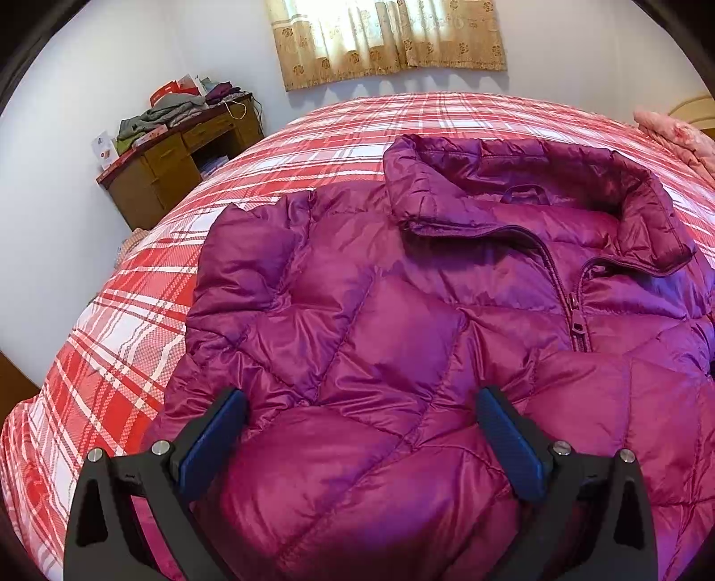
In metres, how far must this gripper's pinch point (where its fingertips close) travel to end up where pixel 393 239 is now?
0.072

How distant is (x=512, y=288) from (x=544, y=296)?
0.018m

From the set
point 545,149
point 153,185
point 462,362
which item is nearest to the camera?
point 462,362

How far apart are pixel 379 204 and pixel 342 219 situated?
0.087 feet

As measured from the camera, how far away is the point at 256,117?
1.612m

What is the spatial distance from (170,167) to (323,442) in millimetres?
1607

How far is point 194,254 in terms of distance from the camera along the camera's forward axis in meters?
0.229

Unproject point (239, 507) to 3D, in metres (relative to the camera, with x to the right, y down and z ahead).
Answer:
(-0.039, 0.064, 0.065)

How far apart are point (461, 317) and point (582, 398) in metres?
0.061

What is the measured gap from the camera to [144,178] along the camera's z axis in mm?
969

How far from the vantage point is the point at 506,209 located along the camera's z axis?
16.4cm

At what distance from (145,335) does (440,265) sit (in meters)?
0.215

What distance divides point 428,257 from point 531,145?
5.85 inches

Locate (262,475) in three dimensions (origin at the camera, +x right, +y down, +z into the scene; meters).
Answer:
(-0.032, 0.055, 0.074)

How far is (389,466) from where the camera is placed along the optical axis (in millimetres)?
77

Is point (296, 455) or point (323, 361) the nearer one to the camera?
point (296, 455)

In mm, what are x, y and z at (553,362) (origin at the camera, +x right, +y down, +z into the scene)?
(78, 22, 90)

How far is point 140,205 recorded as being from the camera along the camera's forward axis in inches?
43.88

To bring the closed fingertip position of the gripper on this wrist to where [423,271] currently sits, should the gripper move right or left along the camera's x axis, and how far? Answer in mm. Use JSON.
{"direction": "right", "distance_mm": 30}

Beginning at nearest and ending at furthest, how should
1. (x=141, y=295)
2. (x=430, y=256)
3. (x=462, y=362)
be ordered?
(x=462, y=362), (x=430, y=256), (x=141, y=295)

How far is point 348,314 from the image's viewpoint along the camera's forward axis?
0.113 m

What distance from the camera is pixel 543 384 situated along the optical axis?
8.8 centimetres

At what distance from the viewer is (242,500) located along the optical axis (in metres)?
0.067

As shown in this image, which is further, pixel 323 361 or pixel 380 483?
pixel 323 361

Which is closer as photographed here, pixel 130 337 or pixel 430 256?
pixel 430 256

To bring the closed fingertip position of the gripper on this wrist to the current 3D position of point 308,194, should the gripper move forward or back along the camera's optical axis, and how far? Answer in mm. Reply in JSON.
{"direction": "forward", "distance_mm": 62}

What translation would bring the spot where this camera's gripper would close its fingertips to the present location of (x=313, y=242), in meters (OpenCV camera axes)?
(-0.025, -0.071, 0.019)
